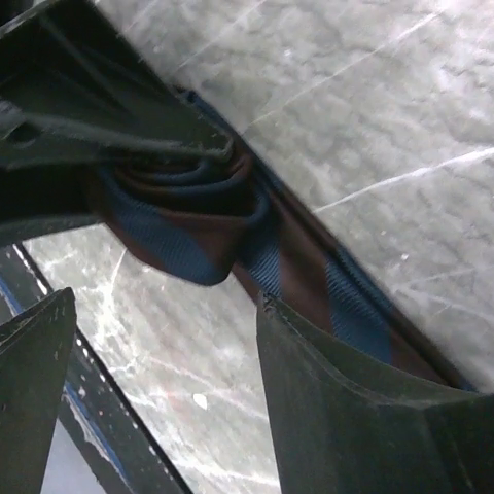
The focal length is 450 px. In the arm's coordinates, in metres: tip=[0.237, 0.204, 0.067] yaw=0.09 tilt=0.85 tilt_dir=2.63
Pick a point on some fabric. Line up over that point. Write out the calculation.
Fabric: pixel (207, 218)
Where the gripper would land: (222, 269)
Gap right in the image ≈ -0.001 m
Gap up in the image ≈ 0.022 m
Image right, in the arm's axes = (cos(yaw), sin(yaw)) = (cos(0.09), sin(0.09)) = (0.996, 0.090)
Image up, in the arm's axes = (-sin(yaw), cos(yaw)) = (-0.090, 0.996)
Move = gap right × image right + gap up × image up = -0.001 × (0.996, 0.090) + 0.022 × (-0.090, 0.996) = (-0.003, 0.022) m
New position = tip + move = (0.237, 0.204) + (-0.003, 0.022) = (0.234, 0.226) m
Length of the move = √((-0.003)² + 0.022²) = 0.022 m
Lined up before moving (within 0.02 m)? 0.022 ≥ 0.02, so no
